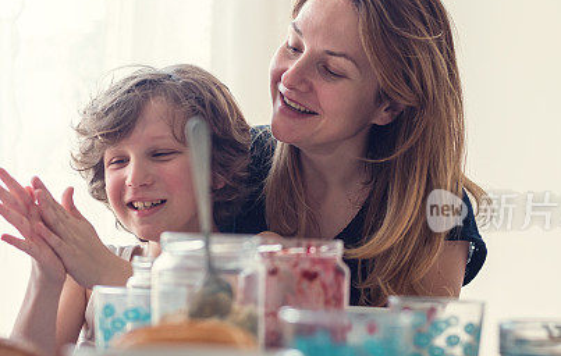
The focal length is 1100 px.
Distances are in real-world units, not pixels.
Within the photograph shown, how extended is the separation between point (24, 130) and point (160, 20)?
2.06 feet

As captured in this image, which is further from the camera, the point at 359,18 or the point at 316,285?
the point at 359,18

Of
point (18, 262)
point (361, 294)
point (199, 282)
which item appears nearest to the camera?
point (199, 282)

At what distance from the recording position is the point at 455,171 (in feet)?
7.19

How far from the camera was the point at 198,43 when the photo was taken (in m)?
3.64

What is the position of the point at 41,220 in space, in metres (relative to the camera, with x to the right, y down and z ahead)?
(-0.44, 0.08, 2.00)

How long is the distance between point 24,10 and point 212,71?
0.75 meters

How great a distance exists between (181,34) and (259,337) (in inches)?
108

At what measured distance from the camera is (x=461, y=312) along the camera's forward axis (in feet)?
3.52

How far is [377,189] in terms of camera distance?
2168mm

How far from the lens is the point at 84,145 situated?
221 cm

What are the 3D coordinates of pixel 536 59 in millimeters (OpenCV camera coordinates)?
(804, -374, 3581)

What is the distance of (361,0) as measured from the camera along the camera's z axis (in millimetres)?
2134

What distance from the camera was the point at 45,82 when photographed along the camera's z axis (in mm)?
3194

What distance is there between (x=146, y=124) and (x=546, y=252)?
5.91 feet

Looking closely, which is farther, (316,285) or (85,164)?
(85,164)

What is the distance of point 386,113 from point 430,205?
197mm

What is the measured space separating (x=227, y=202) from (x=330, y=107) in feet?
0.98

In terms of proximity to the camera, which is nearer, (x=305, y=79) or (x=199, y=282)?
(x=199, y=282)

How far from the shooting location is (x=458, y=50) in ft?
12.5

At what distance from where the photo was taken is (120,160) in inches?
82.4

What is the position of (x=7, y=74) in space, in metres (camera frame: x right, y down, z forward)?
(-0.77, -0.29, 3.06)

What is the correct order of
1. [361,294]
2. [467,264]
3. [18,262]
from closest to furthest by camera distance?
[361,294]
[467,264]
[18,262]
